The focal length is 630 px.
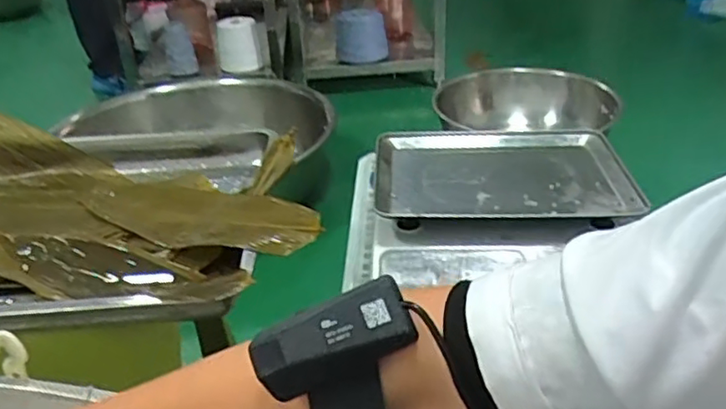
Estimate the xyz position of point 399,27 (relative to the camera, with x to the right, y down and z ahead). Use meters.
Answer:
(0.159, -0.774, 2.746)

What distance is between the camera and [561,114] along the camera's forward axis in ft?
3.75

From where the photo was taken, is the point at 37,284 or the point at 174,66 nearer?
the point at 37,284

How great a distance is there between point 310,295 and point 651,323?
53.68 inches

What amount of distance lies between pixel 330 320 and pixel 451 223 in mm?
495

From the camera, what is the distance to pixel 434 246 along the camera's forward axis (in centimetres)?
75.6

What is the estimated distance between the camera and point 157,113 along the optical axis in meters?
1.81

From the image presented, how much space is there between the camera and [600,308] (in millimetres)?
234

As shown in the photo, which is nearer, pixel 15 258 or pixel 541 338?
pixel 541 338

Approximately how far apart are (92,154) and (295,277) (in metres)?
0.73

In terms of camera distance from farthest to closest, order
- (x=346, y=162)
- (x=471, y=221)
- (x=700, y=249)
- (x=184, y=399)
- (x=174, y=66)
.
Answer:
(x=174, y=66) > (x=346, y=162) > (x=471, y=221) > (x=184, y=399) > (x=700, y=249)

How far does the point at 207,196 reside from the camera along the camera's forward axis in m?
0.74

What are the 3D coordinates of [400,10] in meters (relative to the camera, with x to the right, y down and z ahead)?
(0.158, -0.826, 2.666)

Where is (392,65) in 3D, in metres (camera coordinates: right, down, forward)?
(0.114, -0.533, 2.402)

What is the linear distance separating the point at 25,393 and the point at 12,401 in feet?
0.04

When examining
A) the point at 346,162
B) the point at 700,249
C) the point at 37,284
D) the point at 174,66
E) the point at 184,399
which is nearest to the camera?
the point at 700,249

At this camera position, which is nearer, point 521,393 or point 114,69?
point 521,393

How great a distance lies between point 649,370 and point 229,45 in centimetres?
223.8

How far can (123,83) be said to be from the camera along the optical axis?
247.6 cm

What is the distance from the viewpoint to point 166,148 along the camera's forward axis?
87.5 centimetres

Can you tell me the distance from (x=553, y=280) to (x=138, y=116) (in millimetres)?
1689

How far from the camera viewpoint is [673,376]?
21.5 centimetres

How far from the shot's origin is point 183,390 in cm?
31.0
